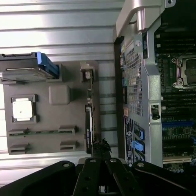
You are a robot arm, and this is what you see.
[INFO] the gpu at pixel (89,118)–the holder at pixel (50,118) distance (centimetres): 11.7
[INFO] the surface at (54,107)/the gpu at pixel (89,118) farther from lens: surface at (54,107)
[INFO] farther of the surface at (135,96) and the surface at (47,93): surface at (47,93)
[INFO] measured depth of the holder at pixel (50,118) (centimetres): 36.7
[INFO] depth reading for the surface at (17,187) (centimetres): 7.5
[INFO] straight-line distance the surface at (31,107) to the surface at (29,127) (centimetres): 5.0
[INFO] the surface at (135,96) distance from the surface at (17,187) (centimetres): 22.7
[INFO] Distance (the surface at (47,93), the surface at (170,127)) (centimetres): 29.0
